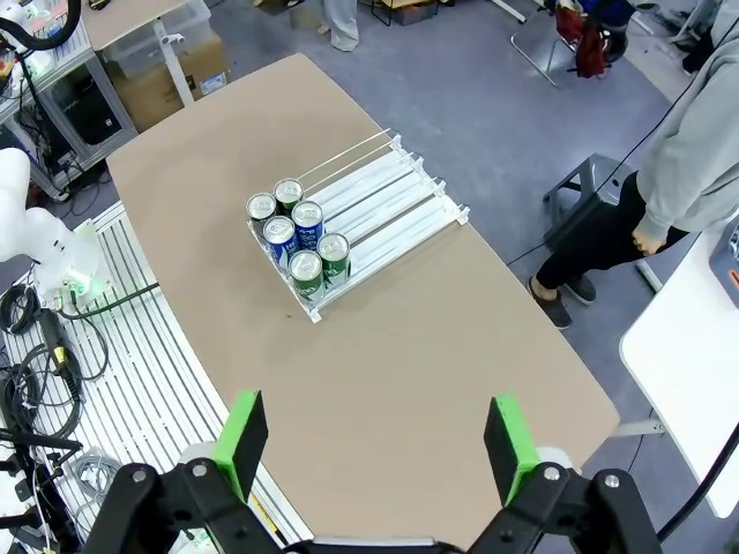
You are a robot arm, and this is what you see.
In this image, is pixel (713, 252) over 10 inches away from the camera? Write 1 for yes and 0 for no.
1

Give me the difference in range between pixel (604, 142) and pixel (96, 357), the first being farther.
about 50.1 inches

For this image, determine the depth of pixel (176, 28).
about 60.4 inches

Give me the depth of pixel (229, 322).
about 29.6 inches

